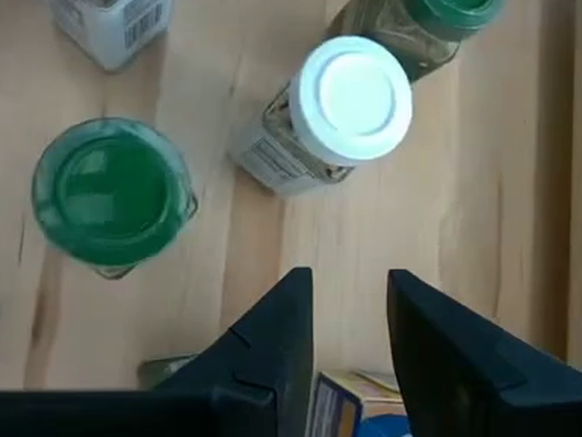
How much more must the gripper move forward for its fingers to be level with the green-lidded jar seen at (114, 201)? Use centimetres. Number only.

3.8

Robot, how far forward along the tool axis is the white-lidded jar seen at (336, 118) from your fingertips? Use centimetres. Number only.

7.3

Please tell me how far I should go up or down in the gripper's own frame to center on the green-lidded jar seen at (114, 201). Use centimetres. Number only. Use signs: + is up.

0.7

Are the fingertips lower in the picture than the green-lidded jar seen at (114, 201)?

yes

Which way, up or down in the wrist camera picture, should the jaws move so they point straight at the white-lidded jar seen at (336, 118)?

up

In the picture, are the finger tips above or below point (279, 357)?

above

